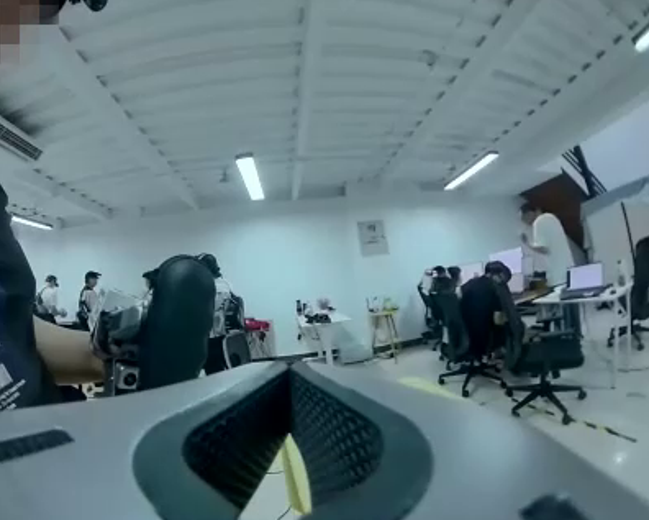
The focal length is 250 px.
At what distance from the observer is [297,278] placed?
3994 millimetres

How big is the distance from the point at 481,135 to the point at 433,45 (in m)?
2.025

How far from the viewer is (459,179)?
347.6 cm

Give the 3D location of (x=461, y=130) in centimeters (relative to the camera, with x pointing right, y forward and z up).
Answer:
(189.6, 293.8, 170.3)

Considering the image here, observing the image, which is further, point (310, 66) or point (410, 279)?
point (410, 279)

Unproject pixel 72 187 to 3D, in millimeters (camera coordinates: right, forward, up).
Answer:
(-3829, 2546, 1073)

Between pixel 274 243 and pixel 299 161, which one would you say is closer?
pixel 299 161

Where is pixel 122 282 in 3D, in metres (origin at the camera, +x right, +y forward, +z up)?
(-3.548, 3.510, -0.463)

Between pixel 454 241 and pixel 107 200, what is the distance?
249.14 inches

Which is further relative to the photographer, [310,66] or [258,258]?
[258,258]

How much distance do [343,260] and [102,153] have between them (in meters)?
3.797

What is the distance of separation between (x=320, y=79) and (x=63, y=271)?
5.588m

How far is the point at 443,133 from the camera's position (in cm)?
300.5

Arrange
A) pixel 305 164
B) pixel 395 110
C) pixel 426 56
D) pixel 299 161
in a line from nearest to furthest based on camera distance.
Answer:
pixel 426 56
pixel 395 110
pixel 299 161
pixel 305 164

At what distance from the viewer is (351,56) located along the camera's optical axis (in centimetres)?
166.5

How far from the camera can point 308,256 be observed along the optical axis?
4064mm

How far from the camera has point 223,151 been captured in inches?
107.88

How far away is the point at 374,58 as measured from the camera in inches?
67.12

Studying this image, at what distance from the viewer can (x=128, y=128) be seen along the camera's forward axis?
1.745m

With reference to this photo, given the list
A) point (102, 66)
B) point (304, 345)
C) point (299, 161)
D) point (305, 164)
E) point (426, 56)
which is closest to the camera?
point (102, 66)

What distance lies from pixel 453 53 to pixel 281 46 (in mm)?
1486

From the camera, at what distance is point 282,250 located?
13.221ft

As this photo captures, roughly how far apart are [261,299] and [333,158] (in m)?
2.436
